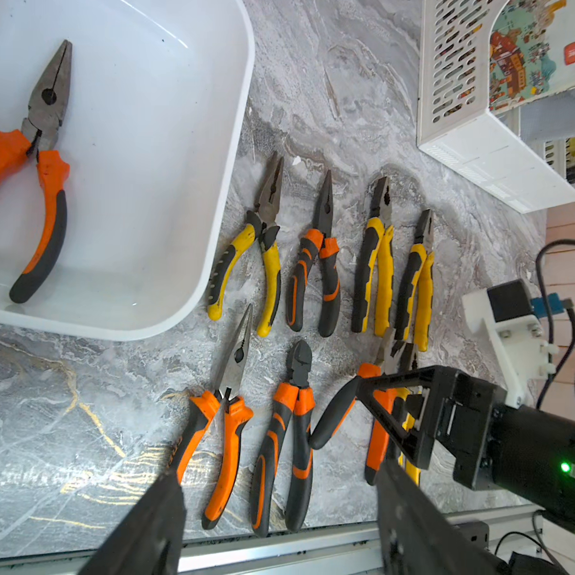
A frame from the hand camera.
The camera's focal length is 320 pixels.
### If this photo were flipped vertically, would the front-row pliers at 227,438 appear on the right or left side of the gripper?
left

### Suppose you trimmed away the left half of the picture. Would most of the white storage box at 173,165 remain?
no

